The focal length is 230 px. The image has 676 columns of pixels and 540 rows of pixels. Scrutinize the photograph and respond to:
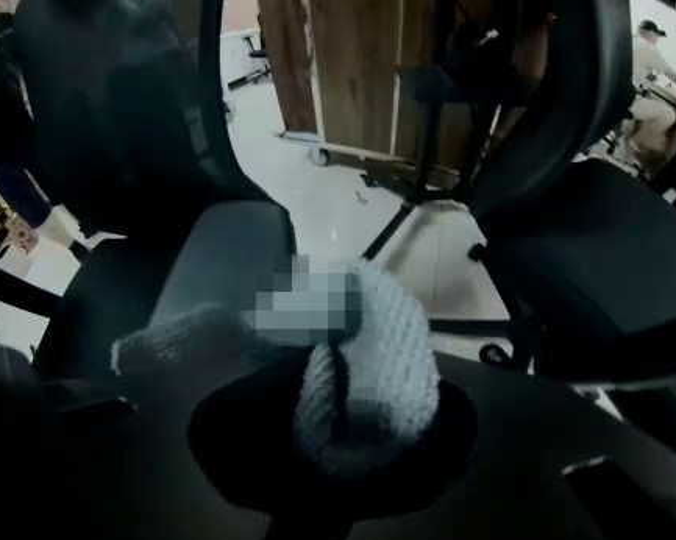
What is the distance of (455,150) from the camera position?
0.754m

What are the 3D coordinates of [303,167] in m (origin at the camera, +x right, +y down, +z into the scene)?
(-0.182, -0.525, 1.135)

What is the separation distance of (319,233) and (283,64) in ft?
2.526

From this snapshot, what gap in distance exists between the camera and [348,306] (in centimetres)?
9.3

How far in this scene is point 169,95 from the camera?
193 mm

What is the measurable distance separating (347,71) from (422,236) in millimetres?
694

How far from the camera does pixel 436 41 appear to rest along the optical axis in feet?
1.259

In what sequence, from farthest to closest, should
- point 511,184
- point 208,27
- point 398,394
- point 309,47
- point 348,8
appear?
point 309,47
point 348,8
point 511,184
point 208,27
point 398,394

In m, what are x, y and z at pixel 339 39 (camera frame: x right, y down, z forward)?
(0.003, -0.801, 0.588)

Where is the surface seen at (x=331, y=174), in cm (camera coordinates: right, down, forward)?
(-3.2, -46.6, 108.1)

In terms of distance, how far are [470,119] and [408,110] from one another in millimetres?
228

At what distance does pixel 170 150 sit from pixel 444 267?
0.812 metres

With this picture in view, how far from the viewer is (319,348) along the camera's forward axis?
0.308 feet

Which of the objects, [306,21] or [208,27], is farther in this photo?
[306,21]

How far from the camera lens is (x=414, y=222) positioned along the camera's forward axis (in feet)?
2.907

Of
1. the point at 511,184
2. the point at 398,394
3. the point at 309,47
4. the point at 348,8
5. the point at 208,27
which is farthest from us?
the point at 309,47

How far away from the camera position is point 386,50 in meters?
0.566

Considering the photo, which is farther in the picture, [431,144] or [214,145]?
[431,144]

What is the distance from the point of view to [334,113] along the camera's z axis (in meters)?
0.844

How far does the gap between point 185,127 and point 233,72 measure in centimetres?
311.9

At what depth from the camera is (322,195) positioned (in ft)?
3.336

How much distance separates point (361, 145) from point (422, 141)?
337 mm

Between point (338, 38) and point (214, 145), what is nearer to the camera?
point (214, 145)
